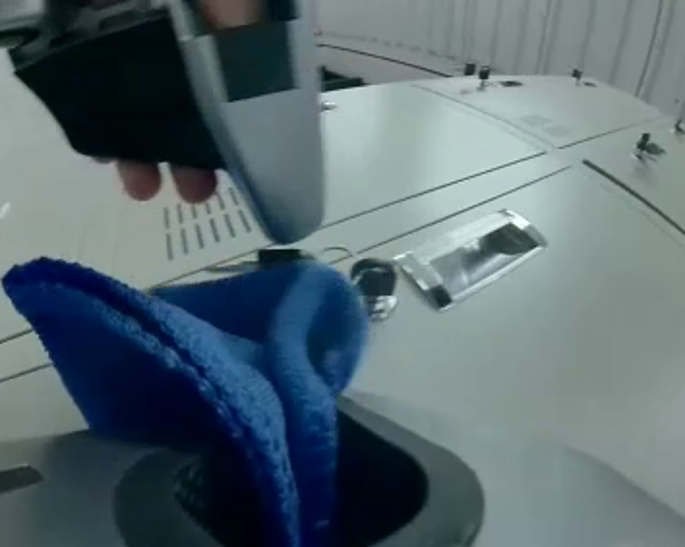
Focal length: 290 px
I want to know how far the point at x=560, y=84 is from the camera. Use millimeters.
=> approximately 556 millimeters
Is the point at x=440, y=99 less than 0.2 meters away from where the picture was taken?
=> no
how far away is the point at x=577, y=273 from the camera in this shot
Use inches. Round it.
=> approximately 7 inches
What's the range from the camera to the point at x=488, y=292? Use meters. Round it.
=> approximately 0.16 meters
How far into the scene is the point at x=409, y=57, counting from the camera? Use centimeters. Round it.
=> approximately 258 centimeters
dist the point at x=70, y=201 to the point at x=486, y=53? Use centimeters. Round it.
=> approximately 296 centimeters
